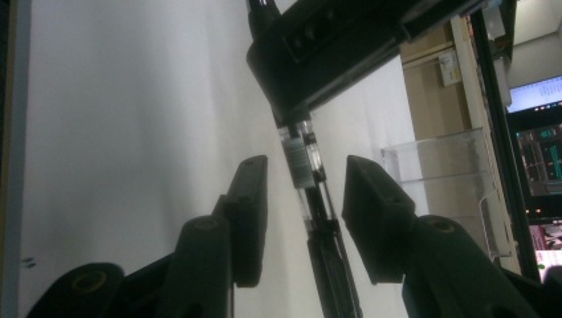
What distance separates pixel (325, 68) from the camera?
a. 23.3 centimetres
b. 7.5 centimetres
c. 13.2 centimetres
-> b. 7.5 centimetres
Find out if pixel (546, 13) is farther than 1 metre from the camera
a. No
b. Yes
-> b. Yes
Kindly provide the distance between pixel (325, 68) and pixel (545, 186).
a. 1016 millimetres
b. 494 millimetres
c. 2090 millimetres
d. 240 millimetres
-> c. 2090 millimetres
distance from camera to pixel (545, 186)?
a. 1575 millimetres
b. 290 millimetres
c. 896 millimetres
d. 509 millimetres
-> a. 1575 millimetres
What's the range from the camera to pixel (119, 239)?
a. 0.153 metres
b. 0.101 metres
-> b. 0.101 metres
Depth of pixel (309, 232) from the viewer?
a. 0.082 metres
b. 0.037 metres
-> a. 0.082 metres
